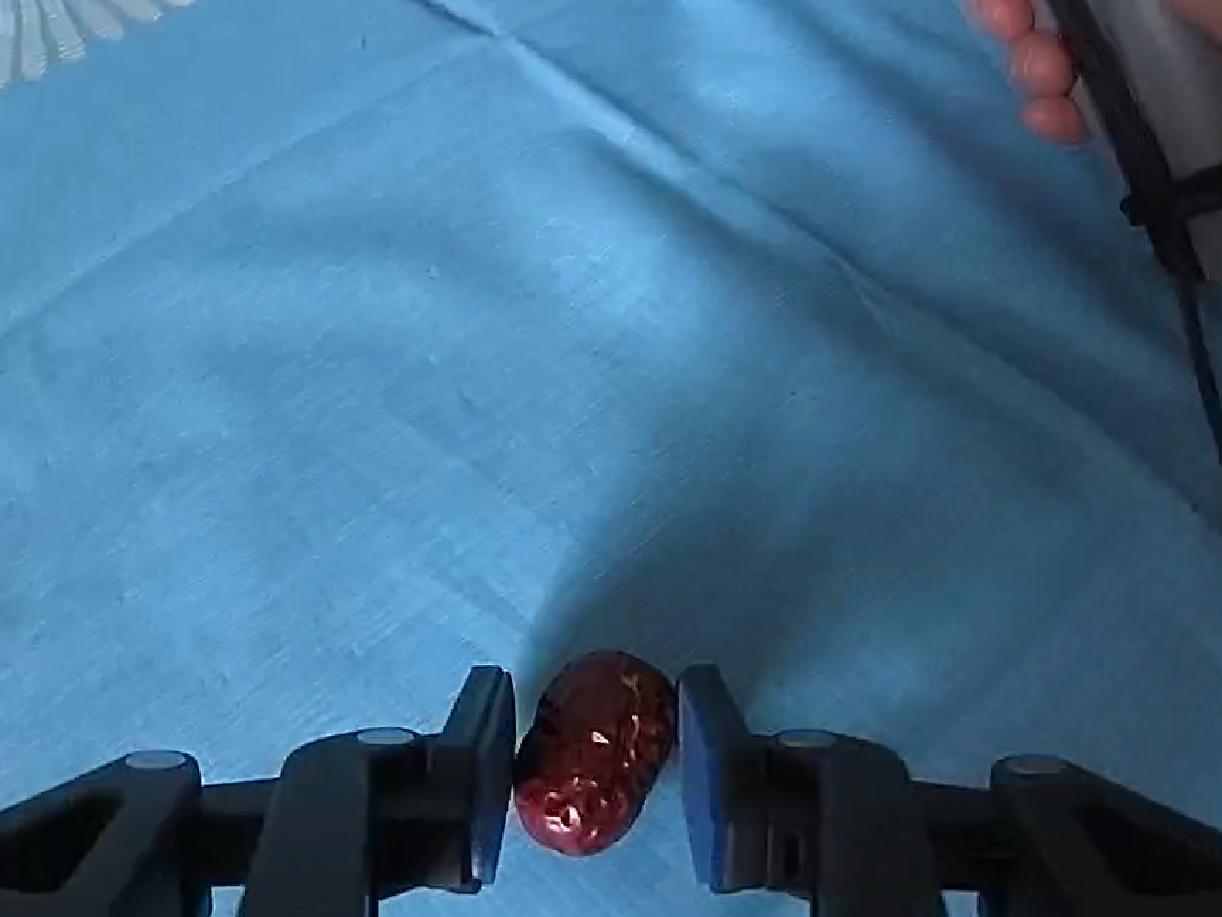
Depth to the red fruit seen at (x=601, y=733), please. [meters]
0.140 meters

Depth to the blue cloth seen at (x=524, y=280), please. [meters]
0.229 meters

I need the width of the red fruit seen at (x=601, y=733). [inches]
0.7 inches

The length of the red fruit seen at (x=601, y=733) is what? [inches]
1.2 inches

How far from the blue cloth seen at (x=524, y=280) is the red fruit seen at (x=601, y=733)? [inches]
4.6 inches

